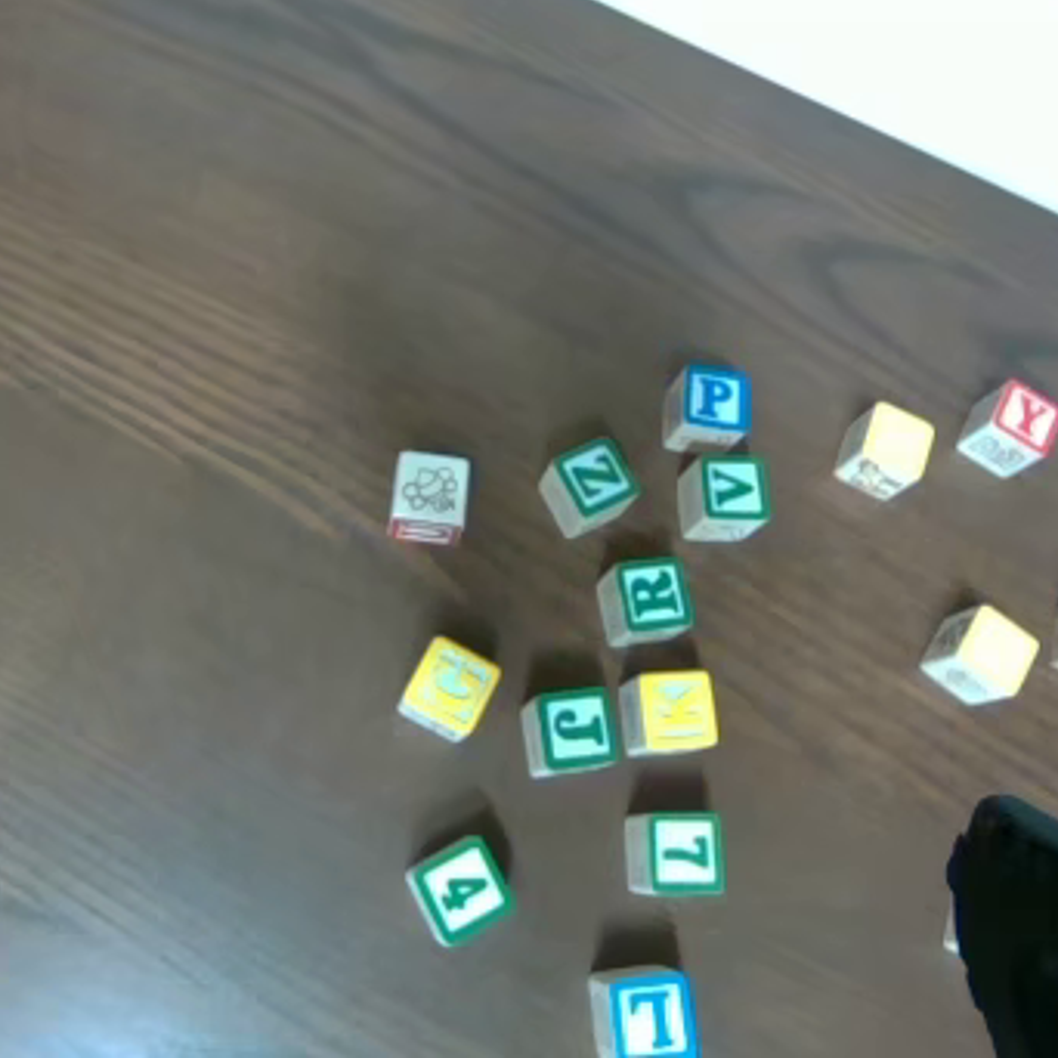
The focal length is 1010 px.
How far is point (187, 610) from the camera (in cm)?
42.3
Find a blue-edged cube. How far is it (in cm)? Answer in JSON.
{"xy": [645, 1006], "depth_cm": 36.8}
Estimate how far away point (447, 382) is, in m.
0.475
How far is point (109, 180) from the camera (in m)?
0.487
